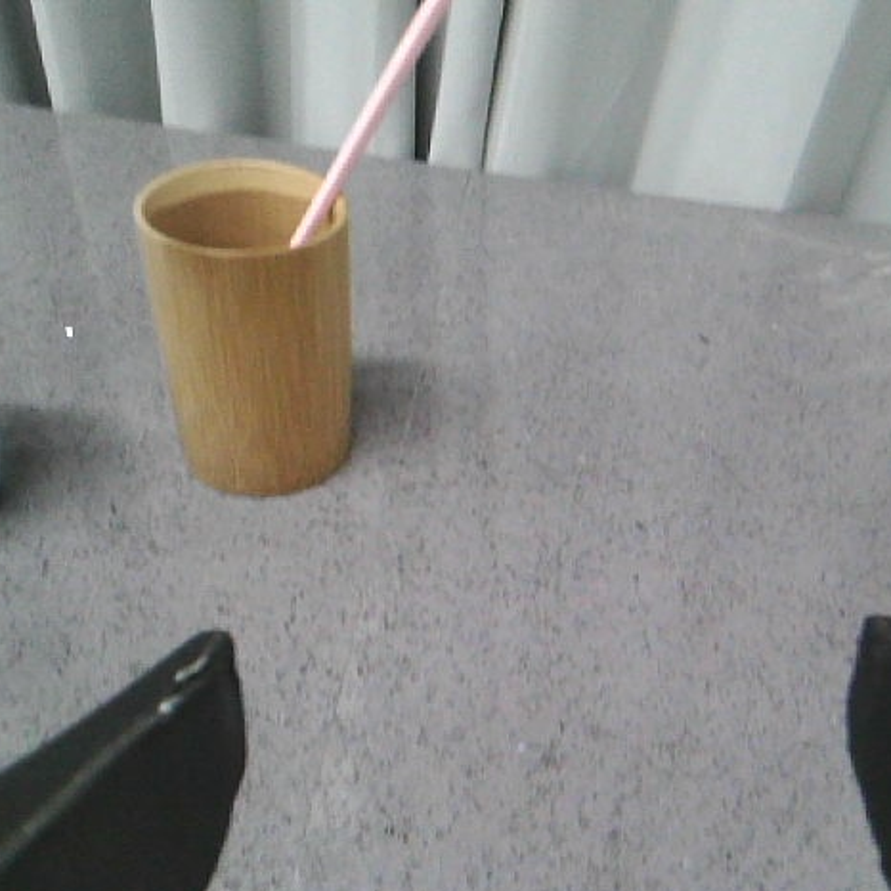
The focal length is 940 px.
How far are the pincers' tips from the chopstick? 32.2 centimetres
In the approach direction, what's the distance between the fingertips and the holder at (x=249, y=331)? 26.6 centimetres
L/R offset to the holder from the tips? left 12.2 centimetres
